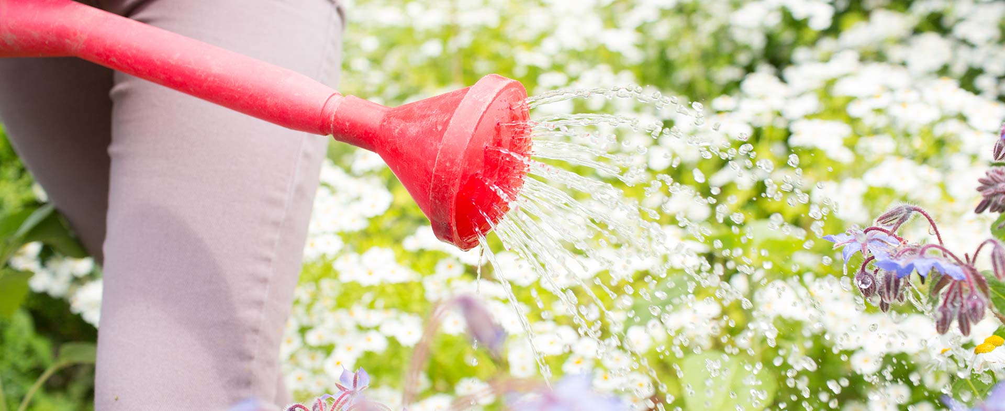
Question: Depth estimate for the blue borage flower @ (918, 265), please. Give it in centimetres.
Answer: 47.1

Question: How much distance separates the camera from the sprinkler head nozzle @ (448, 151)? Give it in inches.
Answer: 20.7

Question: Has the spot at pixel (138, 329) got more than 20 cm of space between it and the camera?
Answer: Yes.

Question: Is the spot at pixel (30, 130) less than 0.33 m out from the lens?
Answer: No.

